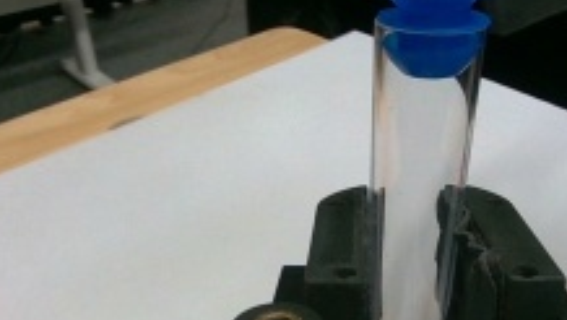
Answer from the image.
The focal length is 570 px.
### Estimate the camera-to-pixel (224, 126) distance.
43 centimetres

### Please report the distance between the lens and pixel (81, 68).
182 centimetres

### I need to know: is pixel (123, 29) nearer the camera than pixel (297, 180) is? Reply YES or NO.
NO

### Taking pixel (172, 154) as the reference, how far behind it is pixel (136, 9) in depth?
198 centimetres

